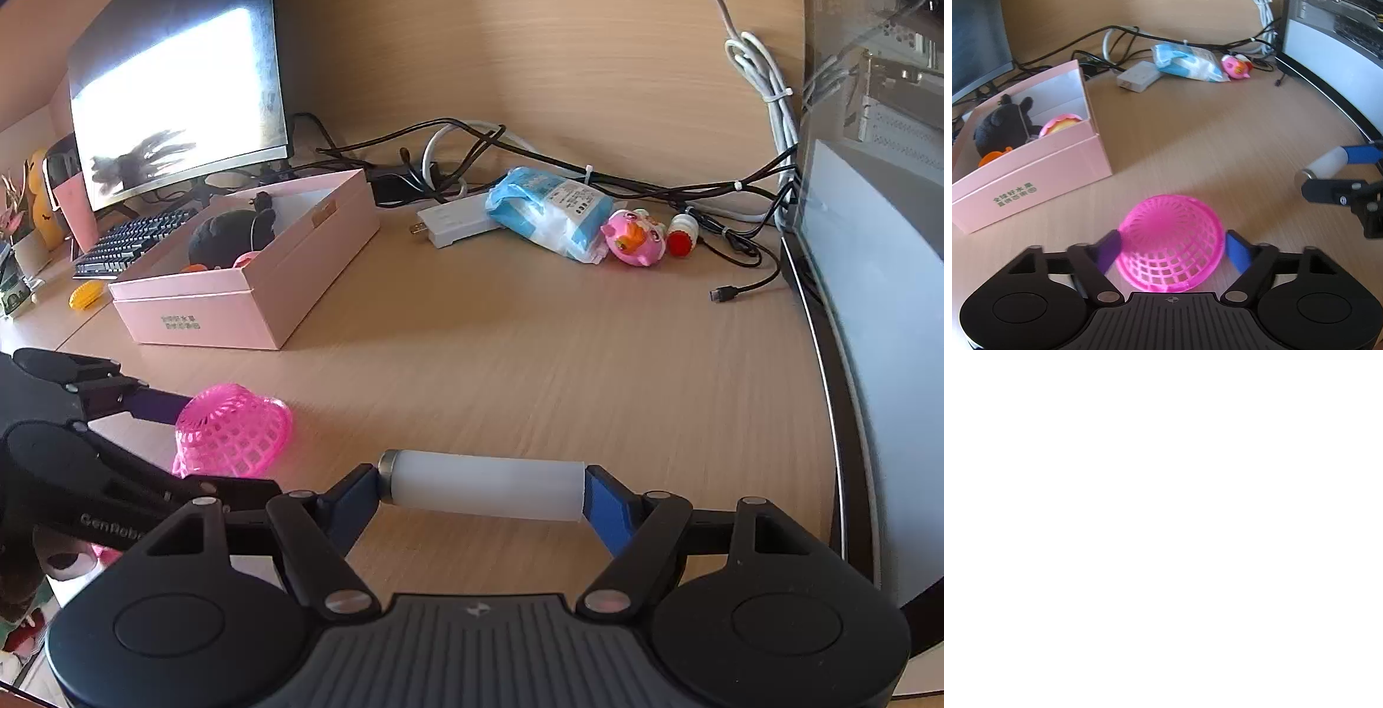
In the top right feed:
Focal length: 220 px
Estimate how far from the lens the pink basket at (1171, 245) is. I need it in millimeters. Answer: 132
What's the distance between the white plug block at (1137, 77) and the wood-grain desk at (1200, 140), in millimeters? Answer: 167
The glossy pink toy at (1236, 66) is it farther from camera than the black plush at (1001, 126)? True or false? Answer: true
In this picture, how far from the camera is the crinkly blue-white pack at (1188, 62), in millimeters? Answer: 319
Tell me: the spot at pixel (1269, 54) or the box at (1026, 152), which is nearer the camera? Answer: box at (1026, 152)
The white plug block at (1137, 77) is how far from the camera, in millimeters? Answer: 323
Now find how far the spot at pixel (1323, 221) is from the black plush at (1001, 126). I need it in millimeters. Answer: 362
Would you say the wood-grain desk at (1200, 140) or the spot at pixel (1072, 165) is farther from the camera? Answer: wood-grain desk at (1200, 140)
